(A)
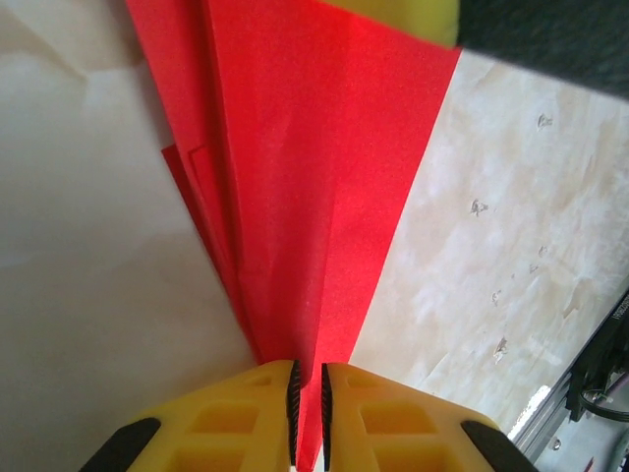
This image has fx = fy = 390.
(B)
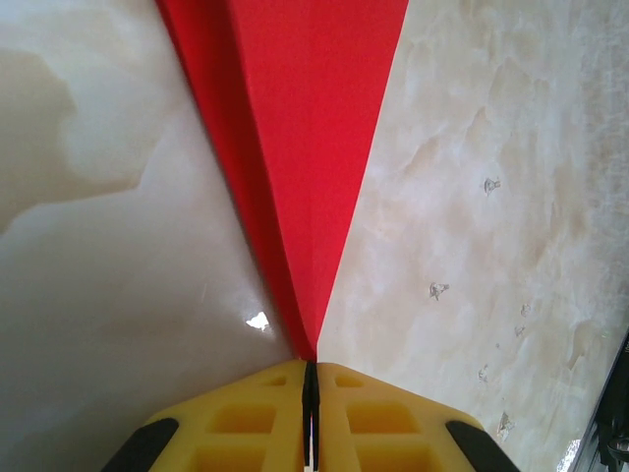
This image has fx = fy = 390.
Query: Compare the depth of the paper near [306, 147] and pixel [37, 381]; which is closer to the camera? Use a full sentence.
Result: Weighing the paper near [306, 147] against pixel [37, 381] for camera distance, the nearer is pixel [37, 381].
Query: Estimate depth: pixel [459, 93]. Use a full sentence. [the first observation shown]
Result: Pixel [459, 93] is at a depth of 119 mm.
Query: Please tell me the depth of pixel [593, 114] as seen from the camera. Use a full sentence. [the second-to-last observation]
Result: The z-distance from the camera to pixel [593, 114] is 195 mm.
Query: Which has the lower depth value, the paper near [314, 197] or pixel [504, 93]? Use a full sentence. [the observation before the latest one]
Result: Of the paper near [314, 197] and pixel [504, 93], the shallower in depth is the paper near [314, 197].
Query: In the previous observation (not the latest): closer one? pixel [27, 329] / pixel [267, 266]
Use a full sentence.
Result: When pixel [27, 329] and pixel [267, 266] are compared by distance to the camera, the closer is pixel [27, 329].
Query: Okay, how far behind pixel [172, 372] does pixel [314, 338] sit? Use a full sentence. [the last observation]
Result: The front-to-back separation from pixel [172, 372] back to pixel [314, 338] is 21 mm.
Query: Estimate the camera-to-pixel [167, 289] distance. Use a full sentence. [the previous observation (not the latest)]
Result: Pixel [167, 289] appears at a camera distance of 76 mm.
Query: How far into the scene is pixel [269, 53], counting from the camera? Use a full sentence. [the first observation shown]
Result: The z-distance from the camera to pixel [269, 53] is 72 mm.
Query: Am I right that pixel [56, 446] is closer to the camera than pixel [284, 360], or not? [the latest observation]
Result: Yes
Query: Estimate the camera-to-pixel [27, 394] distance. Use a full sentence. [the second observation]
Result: The camera is separated from pixel [27, 394] by 61 mm.
